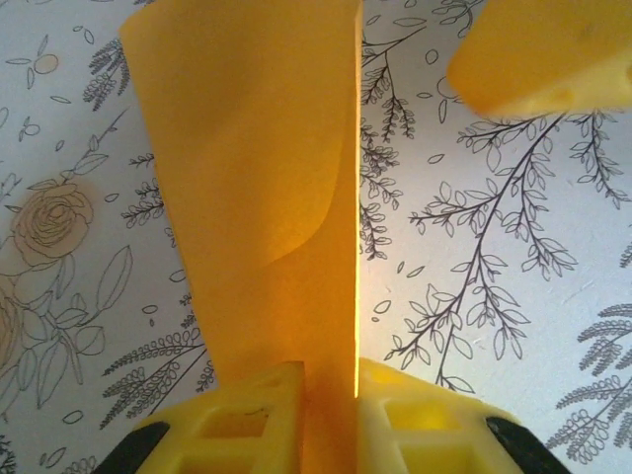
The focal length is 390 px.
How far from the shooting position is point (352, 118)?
127 millimetres

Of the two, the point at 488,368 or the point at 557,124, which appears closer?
the point at 488,368

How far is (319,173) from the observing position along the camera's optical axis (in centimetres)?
12.2

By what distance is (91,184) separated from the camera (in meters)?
0.127

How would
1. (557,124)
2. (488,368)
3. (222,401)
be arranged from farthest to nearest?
(557,124), (488,368), (222,401)

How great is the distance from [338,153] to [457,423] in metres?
0.085

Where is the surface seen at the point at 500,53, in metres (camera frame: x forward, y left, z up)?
(0.071, -0.034, 0.034)

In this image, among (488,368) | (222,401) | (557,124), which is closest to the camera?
(222,401)

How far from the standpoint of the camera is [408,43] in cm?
13.6

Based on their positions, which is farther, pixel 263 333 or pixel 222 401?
pixel 263 333

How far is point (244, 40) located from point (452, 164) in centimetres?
8.5

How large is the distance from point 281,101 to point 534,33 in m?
0.080

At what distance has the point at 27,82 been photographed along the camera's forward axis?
0.141m

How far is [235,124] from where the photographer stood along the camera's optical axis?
0.128 metres

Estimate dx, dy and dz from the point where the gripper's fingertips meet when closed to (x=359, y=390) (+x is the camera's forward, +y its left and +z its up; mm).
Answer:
(-20, -6, 5)

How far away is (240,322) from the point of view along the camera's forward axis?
0.110m

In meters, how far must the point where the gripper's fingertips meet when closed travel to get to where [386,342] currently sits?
0.022

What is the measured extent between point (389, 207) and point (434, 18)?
0.076 metres

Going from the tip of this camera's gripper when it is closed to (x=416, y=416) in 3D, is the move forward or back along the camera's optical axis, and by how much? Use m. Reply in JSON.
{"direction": "back", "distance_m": 0.022}

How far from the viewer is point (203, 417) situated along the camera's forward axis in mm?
67

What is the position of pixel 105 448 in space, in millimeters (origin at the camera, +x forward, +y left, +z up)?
(103, 58, -57)

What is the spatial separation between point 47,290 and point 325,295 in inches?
3.36

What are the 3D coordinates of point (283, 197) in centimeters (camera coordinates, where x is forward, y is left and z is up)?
(12.0, 1.1, 1.2)

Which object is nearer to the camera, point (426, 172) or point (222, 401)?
point (222, 401)

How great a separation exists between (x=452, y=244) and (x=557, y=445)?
57mm

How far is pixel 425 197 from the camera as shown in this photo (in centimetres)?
11.8

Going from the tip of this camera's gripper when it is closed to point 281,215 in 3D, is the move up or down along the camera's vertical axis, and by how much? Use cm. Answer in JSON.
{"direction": "up", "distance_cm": 4.1}
